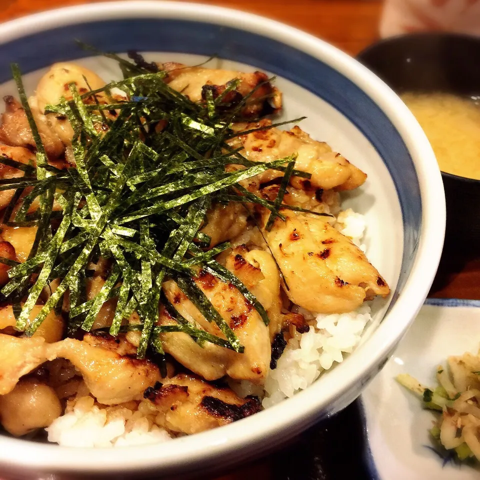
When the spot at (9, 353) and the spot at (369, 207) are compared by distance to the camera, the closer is the spot at (9, 353).
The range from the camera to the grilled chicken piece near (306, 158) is 0.219 meters.
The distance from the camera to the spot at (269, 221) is 0.210 meters.
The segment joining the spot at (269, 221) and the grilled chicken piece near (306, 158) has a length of 0.024 meters.
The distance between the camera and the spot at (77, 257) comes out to 0.200 meters.
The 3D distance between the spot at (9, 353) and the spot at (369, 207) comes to 0.115 meters.
